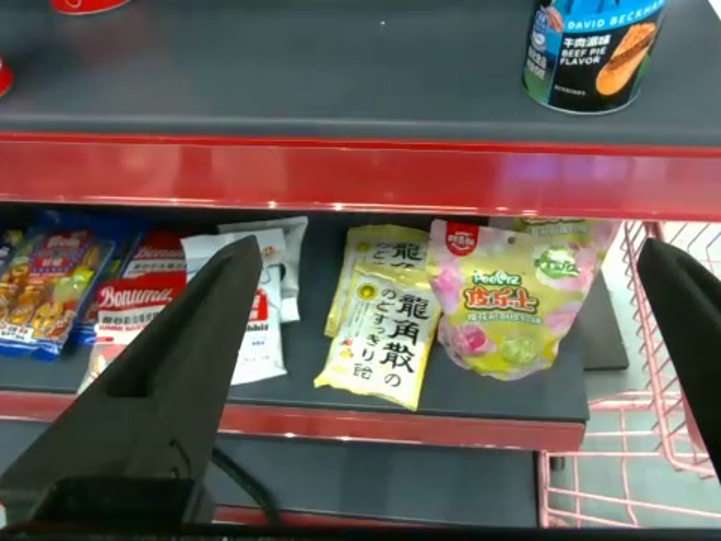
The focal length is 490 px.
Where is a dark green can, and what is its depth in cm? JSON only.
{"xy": [592, 53], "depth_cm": 23.8}
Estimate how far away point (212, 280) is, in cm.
10.3
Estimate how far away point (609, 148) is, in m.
0.260
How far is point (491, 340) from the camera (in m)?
0.599
